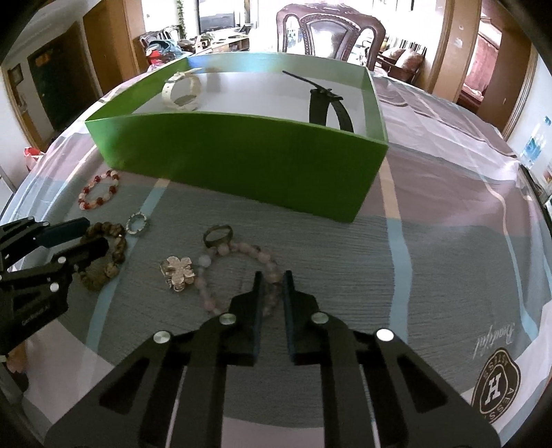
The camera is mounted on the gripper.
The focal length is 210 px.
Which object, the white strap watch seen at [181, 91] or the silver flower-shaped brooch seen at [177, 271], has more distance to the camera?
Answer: white strap watch
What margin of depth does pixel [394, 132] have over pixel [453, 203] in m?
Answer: 0.069
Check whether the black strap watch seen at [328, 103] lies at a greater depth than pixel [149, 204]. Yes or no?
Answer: No.
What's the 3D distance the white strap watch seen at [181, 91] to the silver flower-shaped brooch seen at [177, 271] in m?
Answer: 0.244
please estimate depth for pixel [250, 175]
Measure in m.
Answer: 0.144
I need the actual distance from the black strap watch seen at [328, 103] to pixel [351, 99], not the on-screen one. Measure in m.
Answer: 0.152
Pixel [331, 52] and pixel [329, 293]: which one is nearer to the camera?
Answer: pixel [329, 293]
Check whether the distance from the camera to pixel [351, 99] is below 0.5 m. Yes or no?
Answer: Yes.
